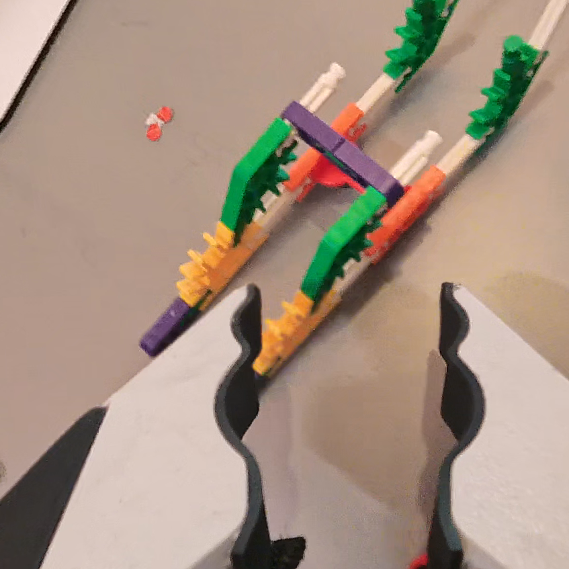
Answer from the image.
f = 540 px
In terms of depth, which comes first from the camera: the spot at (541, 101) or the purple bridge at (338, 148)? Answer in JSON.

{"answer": "purple bridge at (338, 148)"}

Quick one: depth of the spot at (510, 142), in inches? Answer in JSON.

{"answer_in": 7.6}

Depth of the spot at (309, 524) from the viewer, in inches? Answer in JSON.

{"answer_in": 6.8}

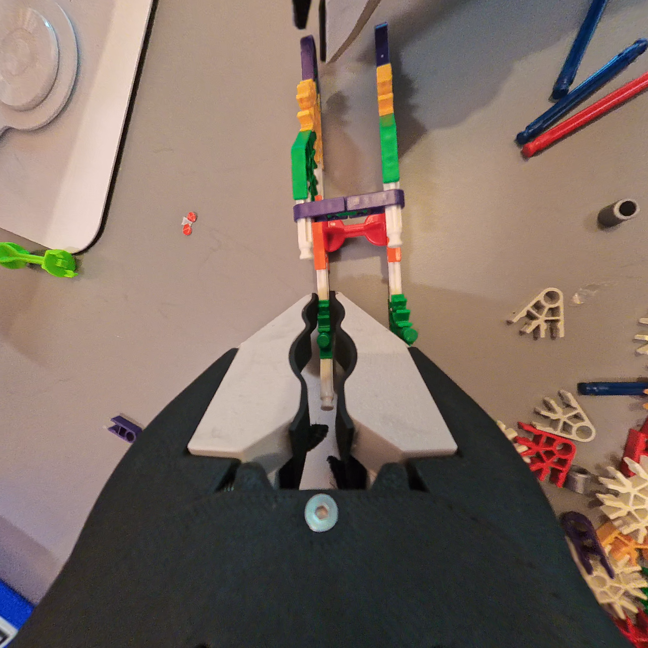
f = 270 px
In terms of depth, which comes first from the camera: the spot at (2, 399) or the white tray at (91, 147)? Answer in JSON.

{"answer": "white tray at (91, 147)"}

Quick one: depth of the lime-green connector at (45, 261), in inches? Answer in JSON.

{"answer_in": 7.0}

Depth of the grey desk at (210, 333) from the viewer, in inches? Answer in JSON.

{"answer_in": 6.9}

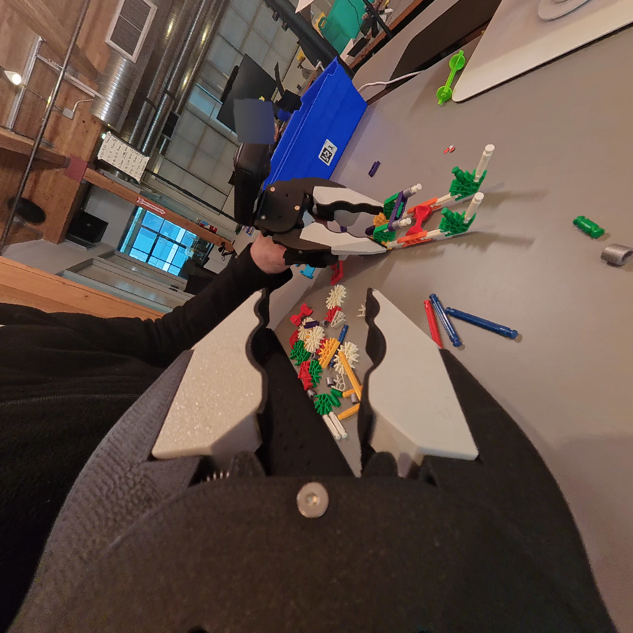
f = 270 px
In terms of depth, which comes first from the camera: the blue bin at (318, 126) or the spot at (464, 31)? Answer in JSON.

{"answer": "spot at (464, 31)"}

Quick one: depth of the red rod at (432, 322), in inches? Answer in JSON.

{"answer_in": 8.9}

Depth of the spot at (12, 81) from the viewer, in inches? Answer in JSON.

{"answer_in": 108.4}

